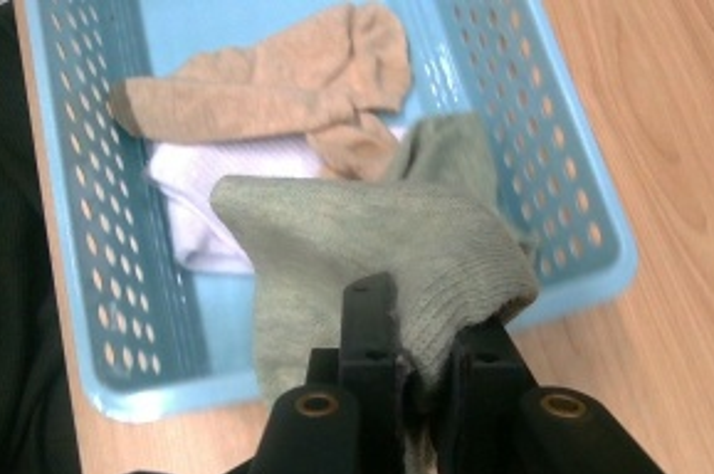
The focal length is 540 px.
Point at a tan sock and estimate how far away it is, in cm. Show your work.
Location: (324, 72)
Edges: (112, 91), (406, 91)
Size in the image = 406 − 112 = 294 px
Real size ≈ 15.5 cm
Depth = focal length × real size / size in the image = 540 × 15.5 / 294 = 28.5 cm
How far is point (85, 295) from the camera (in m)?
0.20
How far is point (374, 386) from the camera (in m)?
0.08
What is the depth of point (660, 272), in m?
0.29
